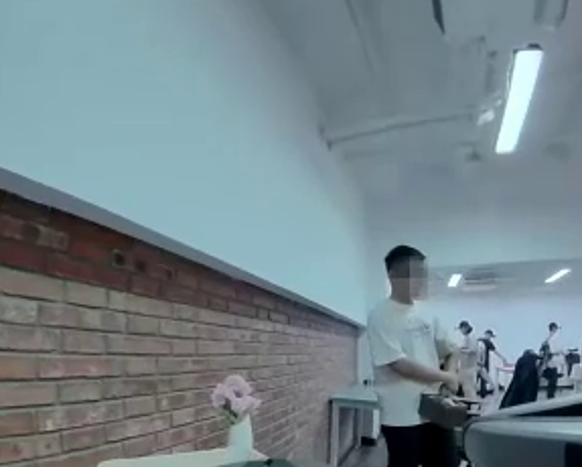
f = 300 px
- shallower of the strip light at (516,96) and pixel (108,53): pixel (108,53)
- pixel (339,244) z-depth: 2.46m
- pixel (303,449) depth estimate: 1.62m
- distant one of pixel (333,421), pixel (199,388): pixel (333,421)
